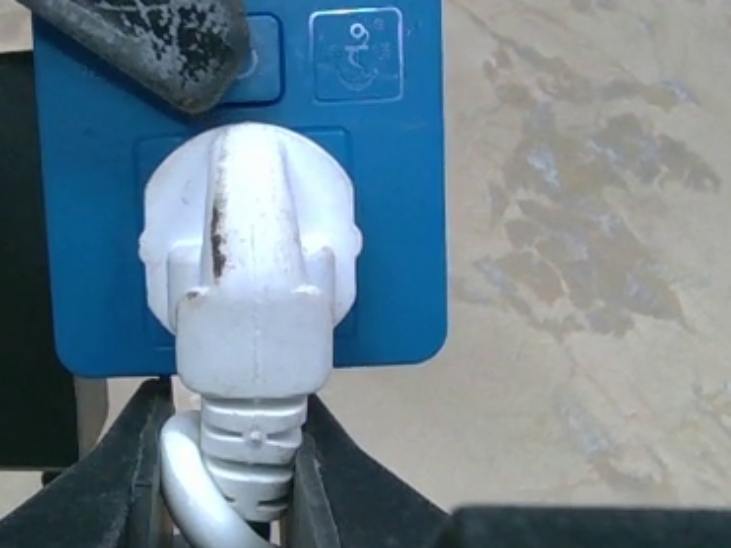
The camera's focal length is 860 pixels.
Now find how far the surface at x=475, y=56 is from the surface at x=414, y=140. 34.0 centimeters
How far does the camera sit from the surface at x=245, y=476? 10.6 centimeters
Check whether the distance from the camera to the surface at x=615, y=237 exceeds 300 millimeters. Yes
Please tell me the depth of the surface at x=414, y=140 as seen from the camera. 12.7 centimeters
